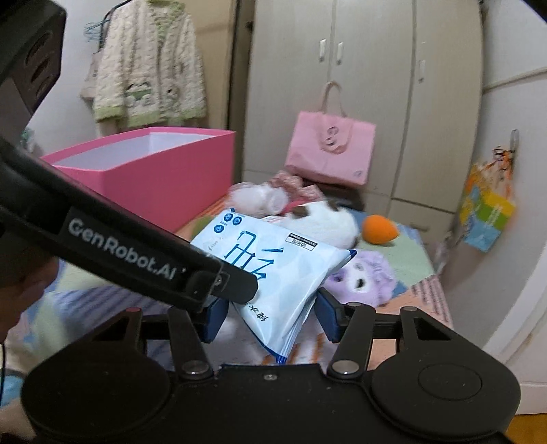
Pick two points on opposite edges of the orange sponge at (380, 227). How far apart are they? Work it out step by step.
Real size ~ 4.1 cm
Edge pixels: (380, 215), (380, 245)
Size in pixels = 245 - 215 = 30 px
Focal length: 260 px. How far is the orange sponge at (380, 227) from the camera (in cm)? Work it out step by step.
Distance from the camera = focal length * real size / size in pixels = 260 * 4.1 / 30 = 35.5 cm
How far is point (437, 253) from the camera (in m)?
0.977
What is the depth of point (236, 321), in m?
0.204
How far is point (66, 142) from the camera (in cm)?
108.3
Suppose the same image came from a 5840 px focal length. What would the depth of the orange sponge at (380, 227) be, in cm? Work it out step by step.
Distance from the camera = focal length * real size / size in pixels = 5840 * 4.1 / 30 = 798.1 cm
